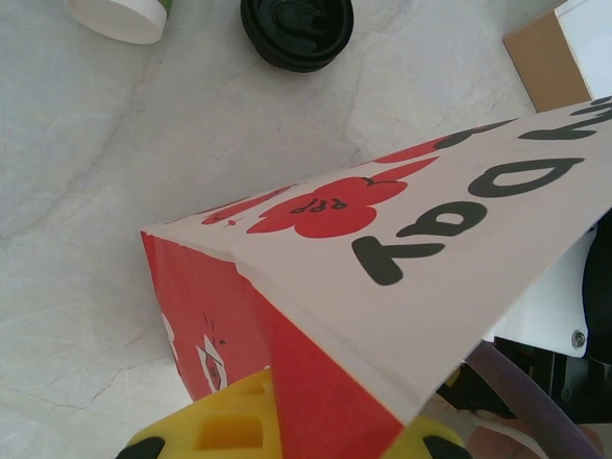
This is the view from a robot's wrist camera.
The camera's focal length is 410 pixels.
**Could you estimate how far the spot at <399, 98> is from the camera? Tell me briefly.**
The depth of the spot at <399, 98> is 39.3 cm.

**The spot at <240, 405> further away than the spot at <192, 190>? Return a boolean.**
false

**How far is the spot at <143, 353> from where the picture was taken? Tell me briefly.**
In this image, the depth of the spot at <143, 353> is roughly 29.1 cm.

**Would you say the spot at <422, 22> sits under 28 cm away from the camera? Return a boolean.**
false

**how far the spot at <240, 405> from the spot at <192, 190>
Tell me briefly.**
The spot at <192, 190> lies at a distance from the spot at <240, 405> of about 25.9 cm.

